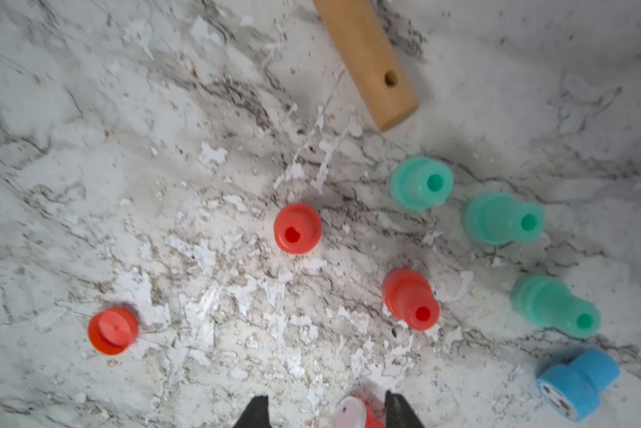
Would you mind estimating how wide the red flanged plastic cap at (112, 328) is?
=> approximately 3.0 centimetres
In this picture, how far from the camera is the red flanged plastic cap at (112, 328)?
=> approximately 18.2 centimetres
